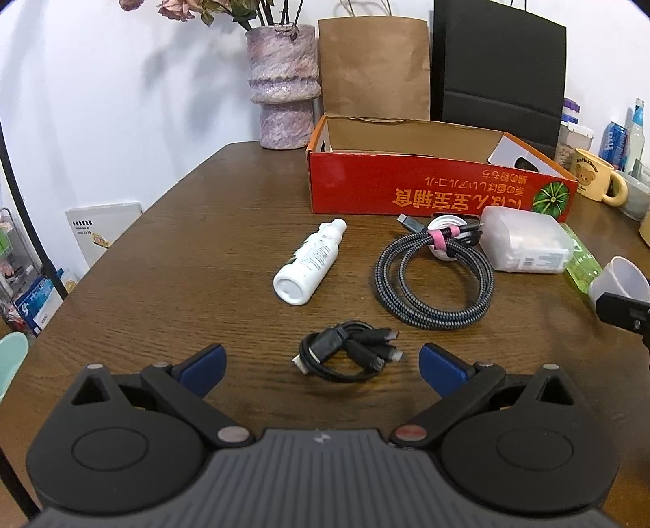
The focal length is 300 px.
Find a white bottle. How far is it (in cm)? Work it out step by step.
Pixel: (301, 275)
Opposite edges: (298, 249), (328, 270)
Span in the image = √((328 − 298)² + (270 − 249)²) = 37 px
Real span ≈ 2.7 cm
Distance = focal length × real span ÷ span in the image = 300 × 2.7 ÷ 37 = 21.9 cm
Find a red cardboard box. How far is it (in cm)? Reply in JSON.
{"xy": [366, 165], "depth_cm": 28.5}
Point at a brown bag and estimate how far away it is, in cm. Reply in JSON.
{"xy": [373, 59], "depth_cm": 45.0}
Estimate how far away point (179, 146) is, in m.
0.661
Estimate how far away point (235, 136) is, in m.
0.636
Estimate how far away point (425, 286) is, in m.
0.233
